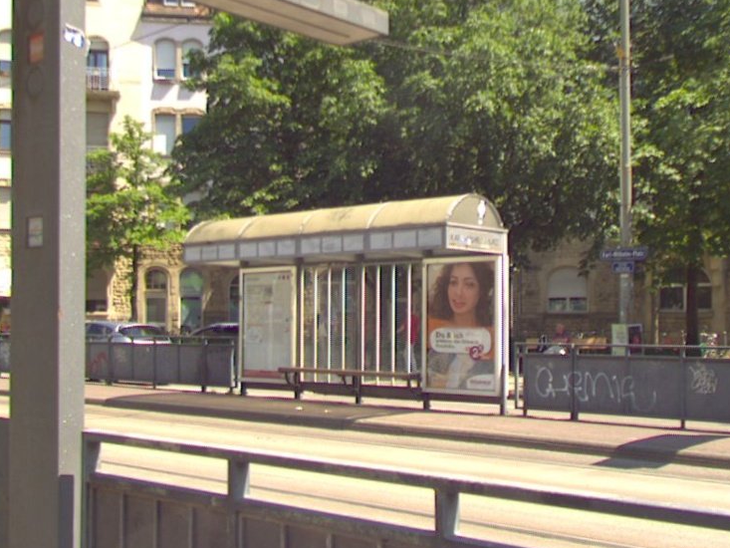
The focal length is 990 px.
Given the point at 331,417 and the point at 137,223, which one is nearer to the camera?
the point at 331,417

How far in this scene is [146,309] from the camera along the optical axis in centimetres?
4532

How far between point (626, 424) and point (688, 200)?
508 inches

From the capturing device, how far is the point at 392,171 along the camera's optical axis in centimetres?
2899

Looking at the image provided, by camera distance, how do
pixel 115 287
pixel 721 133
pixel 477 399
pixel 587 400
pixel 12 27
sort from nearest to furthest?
pixel 12 27, pixel 587 400, pixel 477 399, pixel 721 133, pixel 115 287

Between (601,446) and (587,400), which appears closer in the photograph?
(601,446)

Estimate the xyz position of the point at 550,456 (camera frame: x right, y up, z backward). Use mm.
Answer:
(1951, -1879, -10557)

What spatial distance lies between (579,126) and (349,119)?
20.9 ft

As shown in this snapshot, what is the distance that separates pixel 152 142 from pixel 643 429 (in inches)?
1456

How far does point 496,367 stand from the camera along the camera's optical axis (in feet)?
44.2

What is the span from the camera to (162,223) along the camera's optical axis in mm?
40220

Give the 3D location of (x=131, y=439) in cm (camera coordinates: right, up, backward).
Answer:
(-296, -204, -1245)

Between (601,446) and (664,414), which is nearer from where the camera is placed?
(601,446)

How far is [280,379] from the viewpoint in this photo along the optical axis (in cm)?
1606

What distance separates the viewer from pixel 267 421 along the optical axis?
13.7 m

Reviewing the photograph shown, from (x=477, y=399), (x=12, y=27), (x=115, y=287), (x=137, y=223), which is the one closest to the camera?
(x=12, y=27)

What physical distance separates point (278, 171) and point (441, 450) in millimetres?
18618

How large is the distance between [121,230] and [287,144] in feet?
53.6

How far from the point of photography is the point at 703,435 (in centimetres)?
1132

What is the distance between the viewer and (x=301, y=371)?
15254mm

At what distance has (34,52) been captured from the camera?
329cm

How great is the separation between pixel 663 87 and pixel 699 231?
401 cm

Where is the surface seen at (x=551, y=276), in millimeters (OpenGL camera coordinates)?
(8126, -98, -43895)
